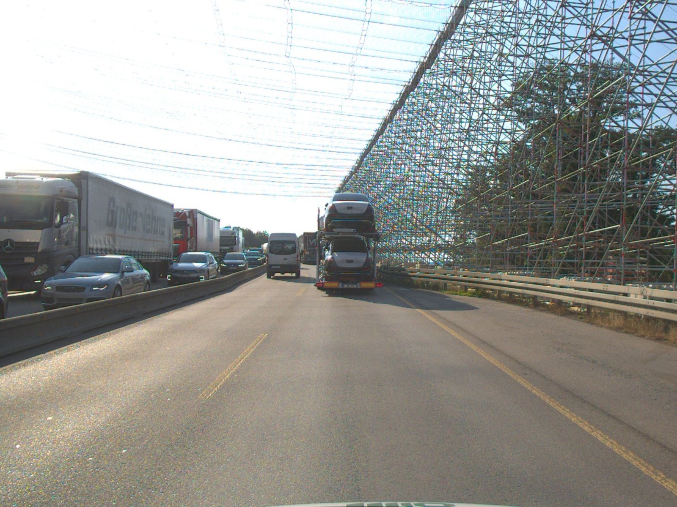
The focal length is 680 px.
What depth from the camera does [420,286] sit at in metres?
31.4

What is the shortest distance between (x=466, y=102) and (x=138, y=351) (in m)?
32.2

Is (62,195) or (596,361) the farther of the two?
(62,195)

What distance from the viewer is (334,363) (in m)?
9.58

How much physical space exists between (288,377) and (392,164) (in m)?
60.2

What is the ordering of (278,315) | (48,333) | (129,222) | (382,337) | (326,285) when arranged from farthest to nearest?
(129,222) > (326,285) > (278,315) > (382,337) > (48,333)

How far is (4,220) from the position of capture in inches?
833

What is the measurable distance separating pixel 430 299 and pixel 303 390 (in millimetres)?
16048

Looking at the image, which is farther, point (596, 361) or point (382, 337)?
point (382, 337)

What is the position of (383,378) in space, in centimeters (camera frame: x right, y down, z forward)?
(57, 149, 850)

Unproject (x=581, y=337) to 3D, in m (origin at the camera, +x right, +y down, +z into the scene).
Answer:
(4.52, 1.50, 12.57)

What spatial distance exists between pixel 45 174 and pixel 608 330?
62.3 feet

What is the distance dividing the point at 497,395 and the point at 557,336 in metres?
6.01

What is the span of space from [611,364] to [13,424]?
7554 millimetres

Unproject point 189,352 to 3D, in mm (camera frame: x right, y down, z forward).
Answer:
(-2294, 1451, 10643)

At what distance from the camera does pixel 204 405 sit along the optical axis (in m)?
6.93

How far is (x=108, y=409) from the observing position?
669 cm

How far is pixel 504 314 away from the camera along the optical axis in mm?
17693

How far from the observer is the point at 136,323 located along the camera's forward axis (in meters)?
15.0

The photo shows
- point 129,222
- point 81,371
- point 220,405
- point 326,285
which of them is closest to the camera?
point 220,405

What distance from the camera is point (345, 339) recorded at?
1232 cm

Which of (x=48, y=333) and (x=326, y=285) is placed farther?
(x=326, y=285)

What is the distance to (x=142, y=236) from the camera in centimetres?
3138
